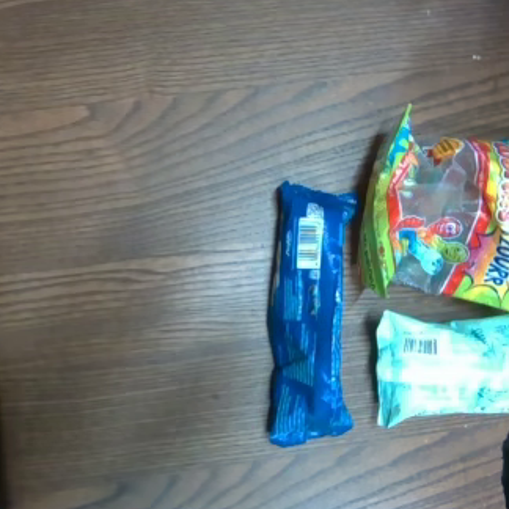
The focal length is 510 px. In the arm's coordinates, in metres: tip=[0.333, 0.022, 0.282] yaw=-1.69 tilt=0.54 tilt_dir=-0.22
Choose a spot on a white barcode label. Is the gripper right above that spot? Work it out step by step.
White barcode label: pixel (308, 225)
Going straight down, the gripper lands at: (202, 341)
Gap right in the image ~ 0.073 m
Gap up in the image ~ 0.084 m
Image right, in the arm's axes = (cos(yaw), sin(yaw)) = (cos(-1.69), sin(-1.69)) = (-0.119, -0.993)
Image up, in the arm's axes = (-sin(yaw), cos(yaw)) = (0.993, -0.119)
Move = gap right * image right + gap up * image up = 0.073 * (-0.119, -0.993) + 0.084 * (0.993, -0.119) = (0.075, -0.082) m
New position = tip + move = (0.333, 0.022) + (0.075, -0.082) = (0.408, -0.060) m
Distance to move = sqrt(0.075**2 + (-0.082)**2) = 0.111 m
Lined up (within 0.02 m)? 0.111 >= 0.02, so no
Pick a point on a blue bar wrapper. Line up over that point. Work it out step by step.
Blue bar wrapper: pixel (311, 417)
Going straight down, the gripper lands at: (202, 341)
Gap right in the image ~ 0.076 m
Gap up in the image ~ -0.049 m
Image right, in the arm's axes = (cos(yaw), sin(yaw)) = (cos(-1.69), sin(-1.69)) = (-0.119, -0.993)
Image up, in the arm's axes = (-sin(yaw), cos(yaw)) = (0.993, -0.119)
Move = gap right * image right + gap up * image up = 0.076 * (-0.119, -0.993) + (-0.049) * (0.993, -0.119) = (-0.058, -0.070) m
New position = tip + move = (0.333, 0.022) + (-0.058, -0.070) = (0.275, -0.048) m
Distance to move = sqrt((-0.058)**2 + (-0.070)**2) = 0.091 m
Lined up before moving (within 0.02 m)? 0.091 >= 0.02, so no
